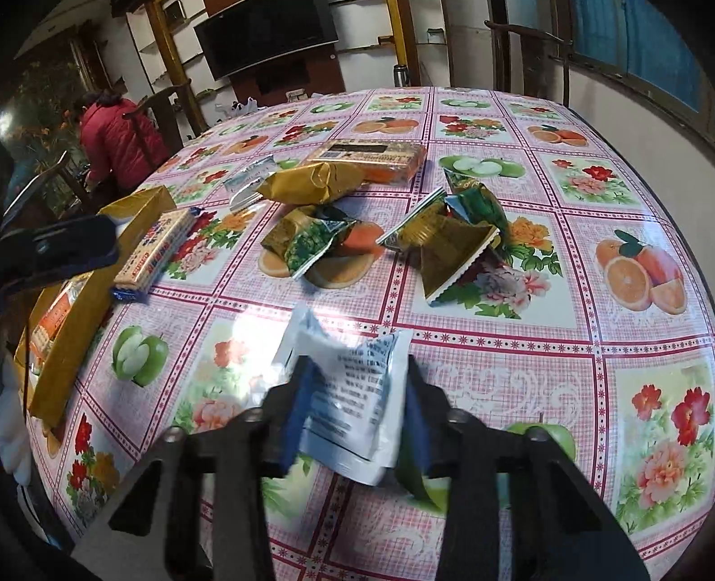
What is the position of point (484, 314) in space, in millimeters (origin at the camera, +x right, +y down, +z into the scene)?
(66, 12, 134)

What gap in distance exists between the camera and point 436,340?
0.131 m

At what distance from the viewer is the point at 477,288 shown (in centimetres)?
14.5

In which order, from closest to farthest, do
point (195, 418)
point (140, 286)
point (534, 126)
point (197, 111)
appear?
point (195, 418)
point (140, 286)
point (534, 126)
point (197, 111)

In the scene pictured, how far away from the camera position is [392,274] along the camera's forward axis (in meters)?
0.162

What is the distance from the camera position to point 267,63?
1.705 metres

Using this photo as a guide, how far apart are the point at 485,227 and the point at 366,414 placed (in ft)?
0.339

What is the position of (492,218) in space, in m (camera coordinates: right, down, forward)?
(0.078, -0.042, 0.144)

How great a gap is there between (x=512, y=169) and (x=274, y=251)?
0.224m

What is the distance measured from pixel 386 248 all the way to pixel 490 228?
0.063 m

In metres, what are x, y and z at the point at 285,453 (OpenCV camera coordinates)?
(-0.020, 0.044, 0.064)

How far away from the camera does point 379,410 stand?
9.5 cm

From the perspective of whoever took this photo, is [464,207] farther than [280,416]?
Yes

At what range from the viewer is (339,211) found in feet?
0.688

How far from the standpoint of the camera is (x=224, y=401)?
12.8 centimetres

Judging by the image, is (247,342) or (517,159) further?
(517,159)

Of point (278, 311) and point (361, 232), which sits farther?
point (361, 232)

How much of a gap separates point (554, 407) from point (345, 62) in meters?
2.486

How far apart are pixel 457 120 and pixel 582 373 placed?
0.349 metres

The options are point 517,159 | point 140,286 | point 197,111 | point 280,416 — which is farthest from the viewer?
point 197,111

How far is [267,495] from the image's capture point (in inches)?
3.76

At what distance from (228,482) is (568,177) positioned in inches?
12.41

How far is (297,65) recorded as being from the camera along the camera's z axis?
67.58 inches
